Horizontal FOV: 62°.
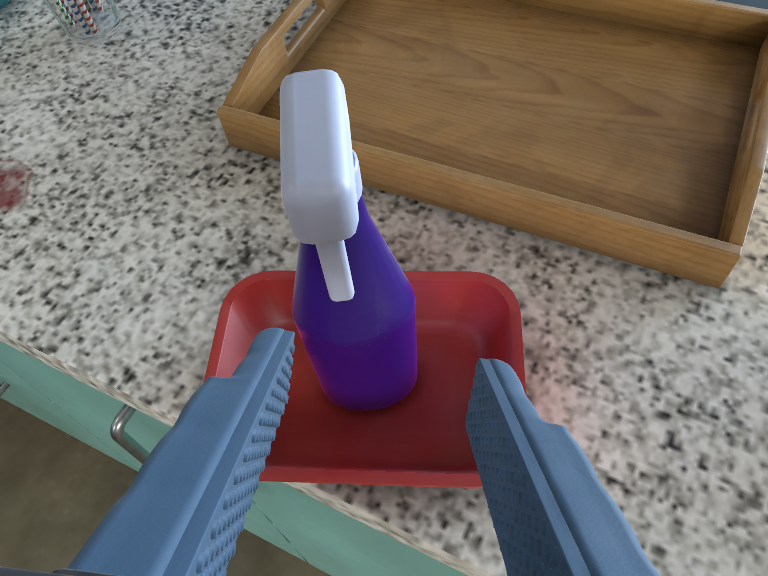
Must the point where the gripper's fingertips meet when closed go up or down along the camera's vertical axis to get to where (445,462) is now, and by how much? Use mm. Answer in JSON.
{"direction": "down", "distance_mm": 91}

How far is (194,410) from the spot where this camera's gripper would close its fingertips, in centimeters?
7.9

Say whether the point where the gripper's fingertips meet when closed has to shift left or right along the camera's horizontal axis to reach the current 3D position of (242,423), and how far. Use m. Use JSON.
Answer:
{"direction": "left", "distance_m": 0.029}

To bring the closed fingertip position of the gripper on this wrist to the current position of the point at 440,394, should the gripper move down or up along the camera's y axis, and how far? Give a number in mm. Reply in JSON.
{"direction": "down", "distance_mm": 49}

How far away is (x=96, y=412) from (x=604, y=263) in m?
0.65

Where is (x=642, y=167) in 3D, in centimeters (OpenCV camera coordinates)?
(22.9, -10.7, 57.2)

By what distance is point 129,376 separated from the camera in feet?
1.66

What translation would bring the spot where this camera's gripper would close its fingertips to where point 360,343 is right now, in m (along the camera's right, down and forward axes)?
(-0.013, 0.003, 0.173)

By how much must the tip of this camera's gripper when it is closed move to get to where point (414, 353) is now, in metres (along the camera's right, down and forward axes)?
(0.021, 0.015, 0.229)

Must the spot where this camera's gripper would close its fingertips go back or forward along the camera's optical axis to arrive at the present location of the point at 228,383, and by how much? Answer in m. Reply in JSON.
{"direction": "back", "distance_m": 0.051}

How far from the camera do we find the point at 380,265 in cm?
34.4

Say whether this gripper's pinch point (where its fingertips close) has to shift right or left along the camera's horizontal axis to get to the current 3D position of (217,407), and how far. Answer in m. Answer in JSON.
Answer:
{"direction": "left", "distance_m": 0.036}

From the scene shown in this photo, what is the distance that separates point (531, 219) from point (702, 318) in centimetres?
15.2

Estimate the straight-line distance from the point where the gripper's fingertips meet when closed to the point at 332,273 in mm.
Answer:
92

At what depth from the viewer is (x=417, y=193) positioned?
1.875 feet

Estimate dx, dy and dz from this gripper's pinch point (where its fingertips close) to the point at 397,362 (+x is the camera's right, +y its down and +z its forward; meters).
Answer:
(0.009, 0.019, 0.211)

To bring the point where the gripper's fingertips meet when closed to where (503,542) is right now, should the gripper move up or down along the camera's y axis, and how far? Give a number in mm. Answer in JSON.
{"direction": "down", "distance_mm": 28}

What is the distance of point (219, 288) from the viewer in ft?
1.79

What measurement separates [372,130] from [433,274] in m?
0.20

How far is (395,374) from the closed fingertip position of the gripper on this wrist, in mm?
225
